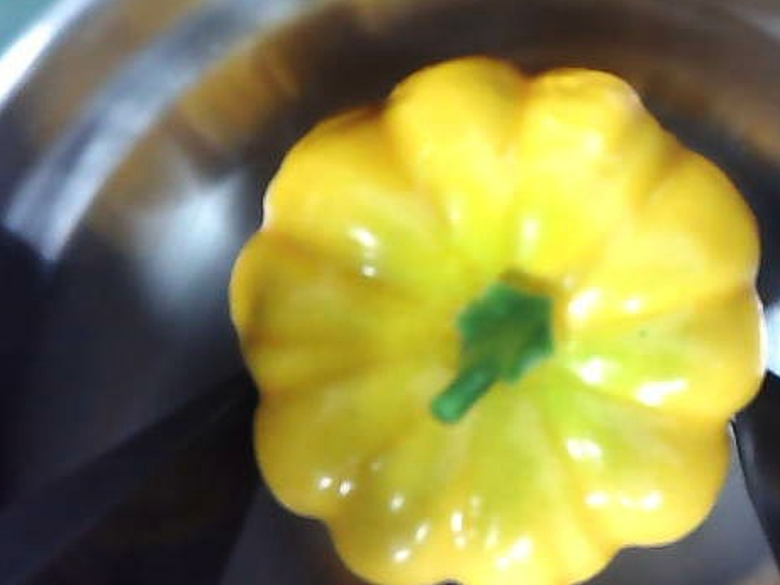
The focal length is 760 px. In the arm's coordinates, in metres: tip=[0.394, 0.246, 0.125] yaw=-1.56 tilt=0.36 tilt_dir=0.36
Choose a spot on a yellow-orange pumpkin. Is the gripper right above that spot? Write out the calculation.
Yellow-orange pumpkin: at (504, 323)
Where the gripper would land: (506, 386)
Error right in the image ≈ 0.002 m
Error up in the image ≈ 0.014 m
Image right, in the arm's axes = (cos(yaw), sin(yaw)) = (cos(-1.56), sin(-1.56)) = (0.011, -1.000)
Image up, in the arm's axes = (-sin(yaw), cos(yaw)) = (1.000, 0.011)
Move = error right × image right + error up × image up = 0.002 × (0.011, -1.000) + 0.014 × (1.000, 0.011) = (0.014, -0.002) m
Goal = tip + move = (0.394, 0.246) + (0.014, -0.002) = (0.408, 0.244) m
Length of the move = √(0.014² + (-0.002)²) = 0.014 m
Lined up (within 0.02 m)? 0.014 < 0.02, so yes
